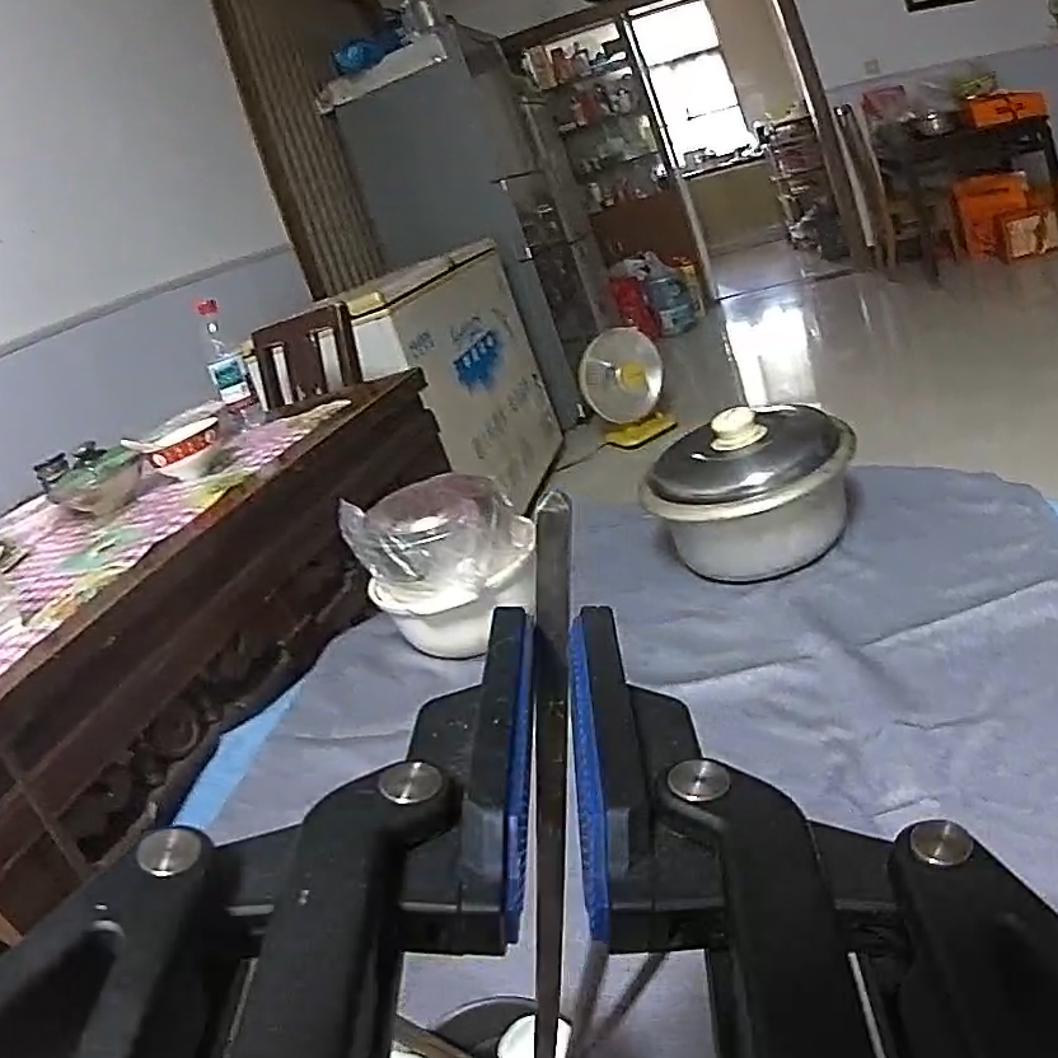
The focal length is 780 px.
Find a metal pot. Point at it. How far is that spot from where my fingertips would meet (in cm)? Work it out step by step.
Where the fingertips would meet: at (548, 640), depth: about 12.9 cm
Metal pot: at (750, 494), depth: about 67.3 cm
Forward = object depth - fingertip depth = 67.3 - 12.9 = 54.4 cm
Right of the fingertips: about 18.3 cm
Down from the fingertips: about 2.5 cm
Total distance = sqrt(forward^2 + right^2 + down^2) = sqrt(54.4^2 + 18.3^2 + 2.5^2) = 57.4 cm
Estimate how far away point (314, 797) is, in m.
0.599
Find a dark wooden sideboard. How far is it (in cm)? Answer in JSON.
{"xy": [242, 597], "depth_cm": 79.0}
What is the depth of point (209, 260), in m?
2.294
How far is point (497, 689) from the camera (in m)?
0.097
